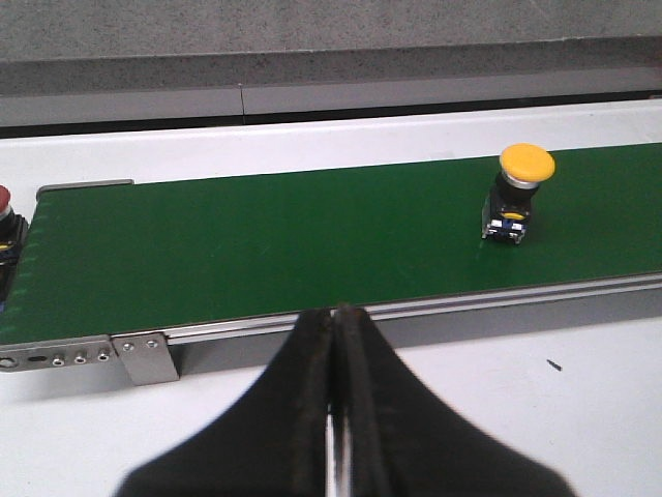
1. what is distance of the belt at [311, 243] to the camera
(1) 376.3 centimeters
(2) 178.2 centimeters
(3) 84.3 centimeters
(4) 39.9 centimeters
4
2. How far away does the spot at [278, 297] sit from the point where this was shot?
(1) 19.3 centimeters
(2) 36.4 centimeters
2
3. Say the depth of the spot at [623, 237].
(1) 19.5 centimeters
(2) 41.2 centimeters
2
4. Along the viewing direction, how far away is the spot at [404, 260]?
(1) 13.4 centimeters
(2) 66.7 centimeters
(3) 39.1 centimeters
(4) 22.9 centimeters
3
